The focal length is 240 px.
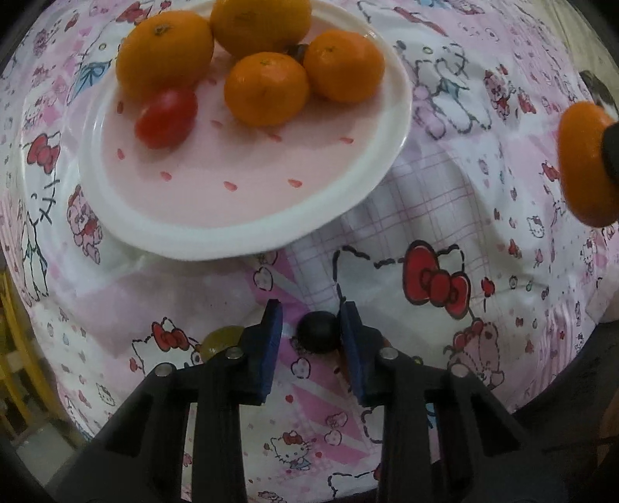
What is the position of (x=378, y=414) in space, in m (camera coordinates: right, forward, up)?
(0.042, 0.117, -0.102)

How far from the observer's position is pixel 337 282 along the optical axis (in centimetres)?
12.3

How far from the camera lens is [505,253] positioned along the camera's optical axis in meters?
0.118

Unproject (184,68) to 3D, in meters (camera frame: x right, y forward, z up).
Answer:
(-0.068, 0.087, 0.096)

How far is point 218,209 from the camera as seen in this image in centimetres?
10.7

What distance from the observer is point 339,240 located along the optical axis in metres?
0.122

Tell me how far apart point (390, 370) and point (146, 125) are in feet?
0.498

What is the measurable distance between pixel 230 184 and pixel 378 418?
0.161 metres

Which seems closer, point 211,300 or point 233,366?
point 233,366

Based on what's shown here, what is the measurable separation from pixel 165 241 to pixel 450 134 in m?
0.162

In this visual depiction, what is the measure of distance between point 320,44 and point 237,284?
13.2 cm

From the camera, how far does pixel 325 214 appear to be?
0.306 feet

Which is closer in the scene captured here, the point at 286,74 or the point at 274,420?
the point at 286,74

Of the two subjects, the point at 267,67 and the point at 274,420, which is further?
the point at 274,420

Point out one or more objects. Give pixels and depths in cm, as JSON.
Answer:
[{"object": "tablecloth", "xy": [445, 201], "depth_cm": 11.9}, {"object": "yellow-green fruit", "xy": [220, 341], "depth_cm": 10.9}, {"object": "small dark round fruit", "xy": [317, 332], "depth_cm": 11.4}]

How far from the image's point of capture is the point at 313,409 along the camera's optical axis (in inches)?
4.61

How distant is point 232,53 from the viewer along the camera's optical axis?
103mm

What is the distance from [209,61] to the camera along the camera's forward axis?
0.099m
